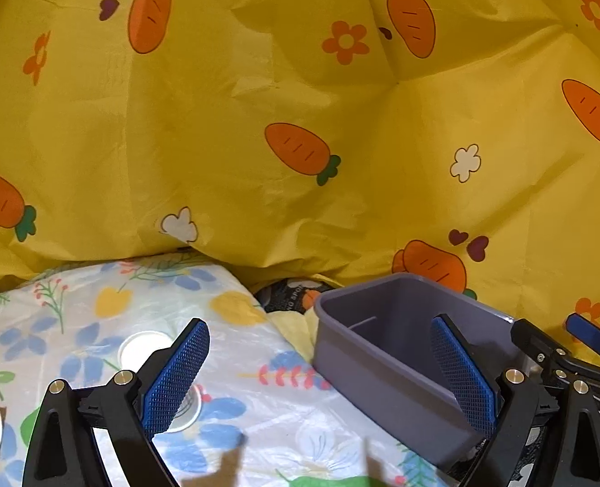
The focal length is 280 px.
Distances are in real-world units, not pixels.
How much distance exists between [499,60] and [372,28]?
0.228m

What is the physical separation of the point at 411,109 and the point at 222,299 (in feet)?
1.562

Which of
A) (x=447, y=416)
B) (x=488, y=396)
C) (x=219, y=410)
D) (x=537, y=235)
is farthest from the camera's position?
(x=537, y=235)

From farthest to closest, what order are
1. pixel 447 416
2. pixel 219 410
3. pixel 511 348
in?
pixel 511 348
pixel 219 410
pixel 447 416

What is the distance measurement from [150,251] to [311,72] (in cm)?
39.7

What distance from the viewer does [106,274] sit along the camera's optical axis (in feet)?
1.127

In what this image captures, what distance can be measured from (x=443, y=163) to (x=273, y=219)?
329 mm

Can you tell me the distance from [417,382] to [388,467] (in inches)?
3.59

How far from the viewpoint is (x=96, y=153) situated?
0.259 metres

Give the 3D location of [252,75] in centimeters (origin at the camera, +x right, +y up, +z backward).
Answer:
(-8.2, 27.6, -39.1)

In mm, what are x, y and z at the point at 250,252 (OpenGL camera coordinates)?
(-89, -15, -491)

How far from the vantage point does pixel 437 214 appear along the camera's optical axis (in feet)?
1.448

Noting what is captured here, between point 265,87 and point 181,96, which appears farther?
point 265,87

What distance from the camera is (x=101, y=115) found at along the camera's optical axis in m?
0.235

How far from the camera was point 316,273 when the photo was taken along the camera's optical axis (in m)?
0.587

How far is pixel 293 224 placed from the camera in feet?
1.778

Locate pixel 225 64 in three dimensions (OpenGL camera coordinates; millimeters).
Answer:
(-125, 285, -363)

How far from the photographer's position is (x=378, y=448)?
0.192m

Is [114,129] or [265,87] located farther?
[265,87]

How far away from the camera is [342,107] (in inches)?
18.22

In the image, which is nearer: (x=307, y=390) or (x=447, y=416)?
(x=447, y=416)

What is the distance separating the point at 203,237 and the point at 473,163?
17.78 inches

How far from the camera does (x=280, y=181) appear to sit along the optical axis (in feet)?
1.611
